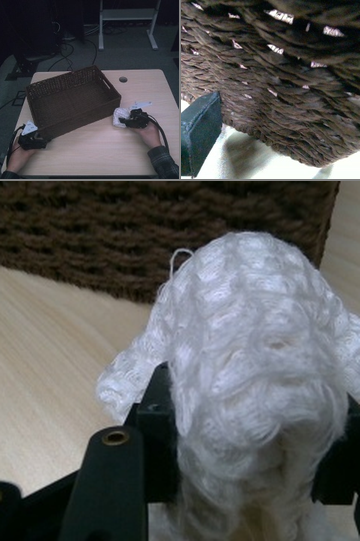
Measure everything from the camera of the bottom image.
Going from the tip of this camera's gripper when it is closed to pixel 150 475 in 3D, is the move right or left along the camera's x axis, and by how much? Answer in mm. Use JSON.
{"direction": "left", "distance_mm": 24}

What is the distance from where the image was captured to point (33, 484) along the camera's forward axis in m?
0.135

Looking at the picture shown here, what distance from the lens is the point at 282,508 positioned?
74mm

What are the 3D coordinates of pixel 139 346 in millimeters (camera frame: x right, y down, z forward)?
(-13, -5, 106)

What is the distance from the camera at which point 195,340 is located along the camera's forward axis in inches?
2.99

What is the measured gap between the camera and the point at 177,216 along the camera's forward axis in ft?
0.392

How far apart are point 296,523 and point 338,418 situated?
0.031 meters

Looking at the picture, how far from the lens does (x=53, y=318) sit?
180mm

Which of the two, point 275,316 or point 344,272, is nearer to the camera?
point 275,316

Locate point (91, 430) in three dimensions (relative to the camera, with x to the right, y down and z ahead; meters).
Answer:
(-0.037, 0.030, 0.143)

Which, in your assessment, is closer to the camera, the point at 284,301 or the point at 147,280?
the point at 284,301

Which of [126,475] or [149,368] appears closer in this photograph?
[126,475]

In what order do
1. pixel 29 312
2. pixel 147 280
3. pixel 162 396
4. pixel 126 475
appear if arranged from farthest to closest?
pixel 29 312 > pixel 147 280 > pixel 162 396 > pixel 126 475

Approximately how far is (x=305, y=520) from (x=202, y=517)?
28 millimetres

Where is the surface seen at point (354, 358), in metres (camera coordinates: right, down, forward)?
(0.050, -0.001, 0.090)

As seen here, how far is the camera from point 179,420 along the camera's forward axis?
0.073 meters

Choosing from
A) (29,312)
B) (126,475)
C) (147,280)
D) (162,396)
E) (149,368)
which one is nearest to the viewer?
(126,475)

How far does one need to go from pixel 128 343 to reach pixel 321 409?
11.7 centimetres

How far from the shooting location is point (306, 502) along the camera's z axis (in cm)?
7.7

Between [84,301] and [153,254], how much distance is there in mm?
61

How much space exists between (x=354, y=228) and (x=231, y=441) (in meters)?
0.181

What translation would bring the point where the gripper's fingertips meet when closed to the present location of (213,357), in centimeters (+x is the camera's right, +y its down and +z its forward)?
(-1.0, -0.7, -4.3)

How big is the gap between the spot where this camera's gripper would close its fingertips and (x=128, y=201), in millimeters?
77

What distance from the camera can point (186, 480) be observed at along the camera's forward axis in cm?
7.3

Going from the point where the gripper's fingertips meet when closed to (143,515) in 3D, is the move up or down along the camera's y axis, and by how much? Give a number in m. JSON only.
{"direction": "down", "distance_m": 0.017}

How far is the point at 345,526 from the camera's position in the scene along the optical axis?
0.300 feet

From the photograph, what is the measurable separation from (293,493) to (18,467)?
0.114 m
